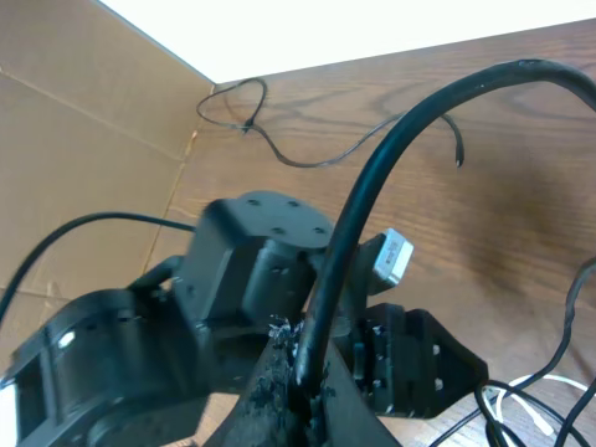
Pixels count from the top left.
i need the depth for pixel [153, 348]
I need it in cm.
20.5
i need the depth for pixel [175, 374]
I need it in cm.
20.1
i need the depth for pixel [446, 406]
I need it in cm.
25.4
i need the depth for pixel [109, 39]
I need it in cm.
84.4
i need the depth for pixel [119, 250]
I need it in cm.
93.3
i need the depth for pixel [532, 145]
I need it in cm.
49.1
Give me the depth of pixel [138, 203]. I need it in cm.
94.4
